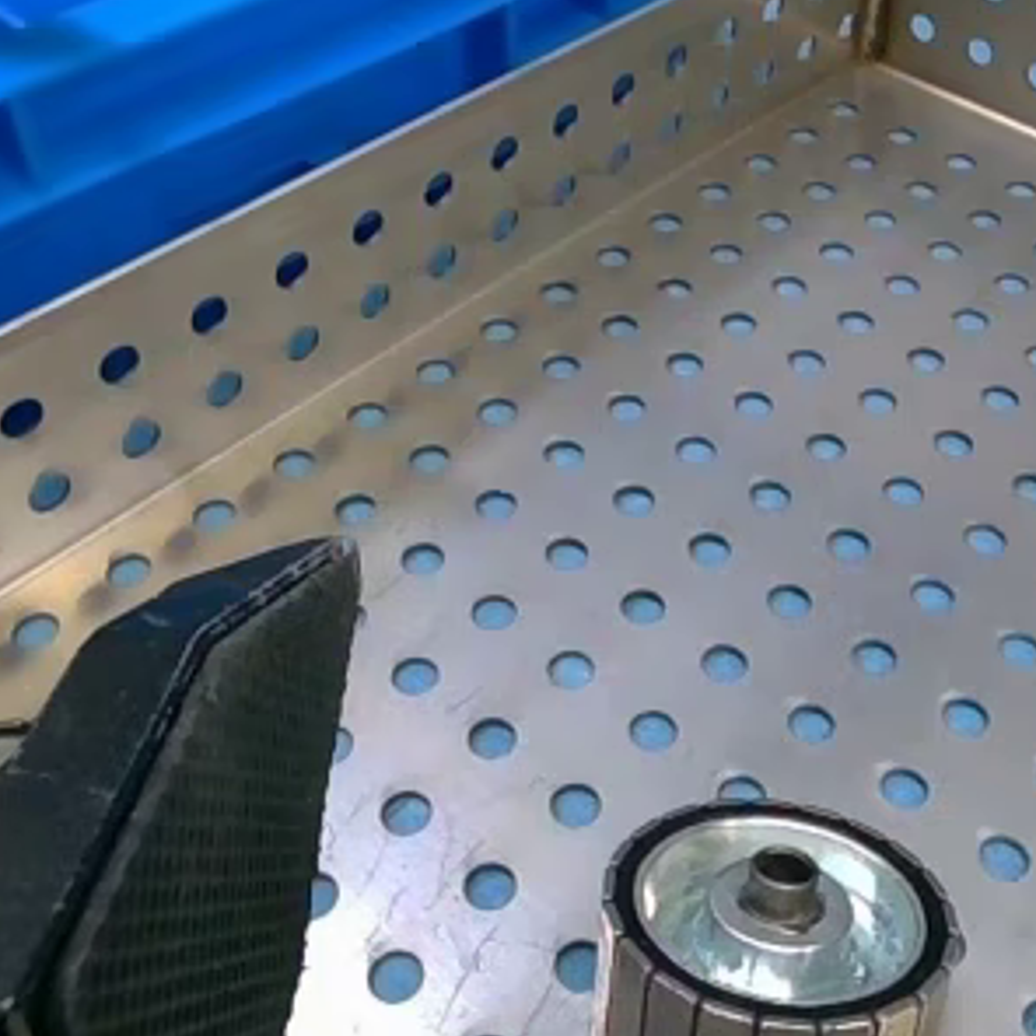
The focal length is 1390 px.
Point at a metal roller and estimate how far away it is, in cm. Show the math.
Pixel: (782, 943)
Edges: (600, 987), (935, 1011)
Span in pixels = √((935 - 600)² + (1011 - 987)²) = 336 px
Physical span ≈ 3.3 cm
Distance from the camera = focal length · physical span / span in pixels = 1390 · 3.3 / 336 = 13.7 cm
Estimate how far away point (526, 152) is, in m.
0.243
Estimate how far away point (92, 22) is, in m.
0.203
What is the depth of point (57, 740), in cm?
6.9
